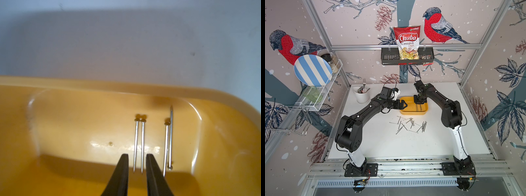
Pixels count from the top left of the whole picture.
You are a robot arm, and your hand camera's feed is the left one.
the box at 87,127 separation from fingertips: 3 inches
